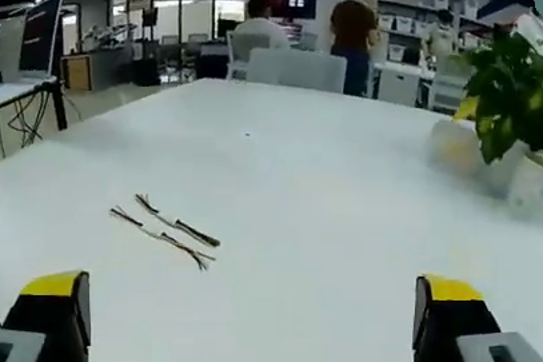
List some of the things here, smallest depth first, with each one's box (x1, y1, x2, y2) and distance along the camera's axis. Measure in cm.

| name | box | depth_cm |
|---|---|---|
| gray mesh chair | [247, 49, 347, 94] | 119.8 |
| gray mesh chair | [428, 55, 472, 115] | 211.2 |
| gray mesh chair | [227, 32, 271, 80] | 242.8 |
| black monitor | [141, 8, 157, 28] | 432.2 |
| black monitor | [216, 19, 240, 37] | 493.0 |

